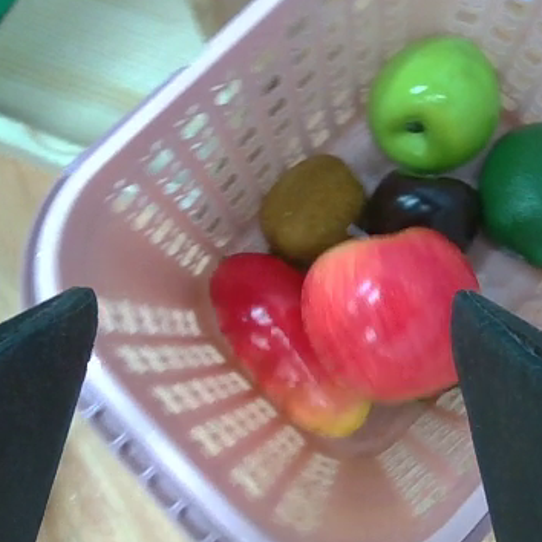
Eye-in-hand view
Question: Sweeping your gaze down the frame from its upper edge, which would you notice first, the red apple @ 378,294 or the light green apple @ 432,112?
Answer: The light green apple

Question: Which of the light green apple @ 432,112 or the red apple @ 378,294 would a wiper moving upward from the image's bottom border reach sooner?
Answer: The red apple

